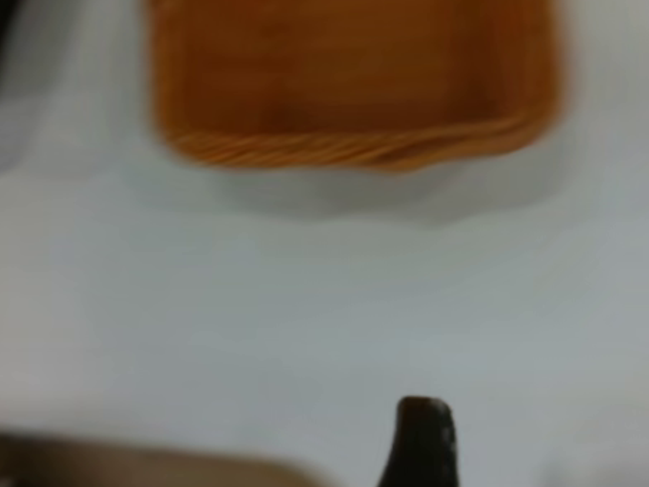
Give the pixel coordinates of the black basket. Black basket not found
At what distance from the camera does the brown basket located at column 350, row 13 appear? Say it as you would aloud. Twenty inches
Camera distance of the surface at column 411, row 381? Say it as you would aloud. Eighteen inches
How far away does the surface at column 608, row 161 sit from the point where this was shot? Say it as you would aloud. Eighteen inches
